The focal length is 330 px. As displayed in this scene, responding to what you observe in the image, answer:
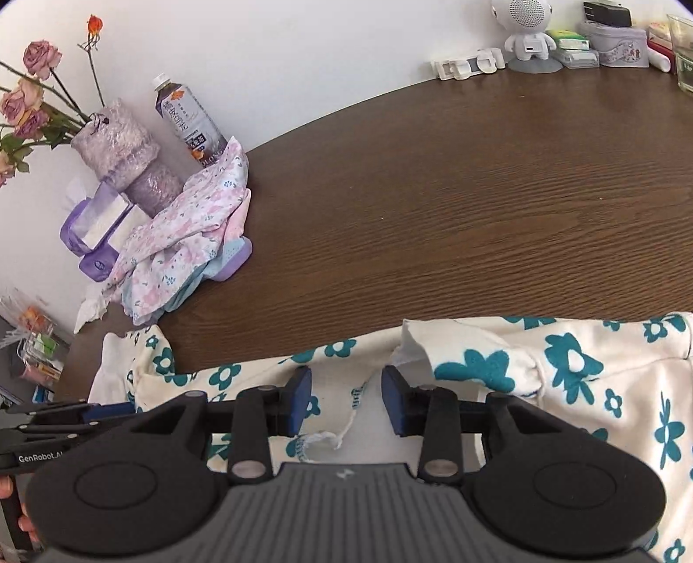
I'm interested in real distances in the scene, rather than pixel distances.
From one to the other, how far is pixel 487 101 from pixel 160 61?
1.678 ft

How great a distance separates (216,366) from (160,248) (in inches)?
7.00

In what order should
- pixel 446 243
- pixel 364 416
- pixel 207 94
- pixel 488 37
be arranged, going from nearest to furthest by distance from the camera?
pixel 364 416, pixel 446 243, pixel 488 37, pixel 207 94

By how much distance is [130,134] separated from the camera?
0.441m

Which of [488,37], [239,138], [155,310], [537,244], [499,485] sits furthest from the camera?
[239,138]

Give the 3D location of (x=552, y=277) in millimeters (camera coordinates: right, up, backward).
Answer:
(120, 3, -165)

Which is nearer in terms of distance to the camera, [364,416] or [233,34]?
[364,416]

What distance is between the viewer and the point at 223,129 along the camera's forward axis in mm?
507

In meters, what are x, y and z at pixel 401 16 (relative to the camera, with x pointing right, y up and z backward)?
(0.079, 0.382, -0.354)

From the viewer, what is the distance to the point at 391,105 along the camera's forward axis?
15.99 inches

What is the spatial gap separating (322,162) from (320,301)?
209 millimetres

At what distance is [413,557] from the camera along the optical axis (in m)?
0.033

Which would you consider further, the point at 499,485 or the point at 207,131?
the point at 207,131

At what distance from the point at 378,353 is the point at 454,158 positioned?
0.663ft

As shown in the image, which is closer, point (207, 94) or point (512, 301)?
point (512, 301)

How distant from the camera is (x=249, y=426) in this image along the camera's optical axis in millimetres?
70

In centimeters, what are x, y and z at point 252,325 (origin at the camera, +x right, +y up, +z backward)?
(-7.4, -3.4, -24.9)

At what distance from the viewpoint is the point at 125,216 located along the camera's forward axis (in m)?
0.442

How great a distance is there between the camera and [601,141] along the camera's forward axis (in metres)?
0.207

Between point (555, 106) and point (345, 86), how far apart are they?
315 millimetres

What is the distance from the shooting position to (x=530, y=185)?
0.703 ft

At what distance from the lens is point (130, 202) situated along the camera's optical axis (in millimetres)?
451

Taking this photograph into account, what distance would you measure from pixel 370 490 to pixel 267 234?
298mm
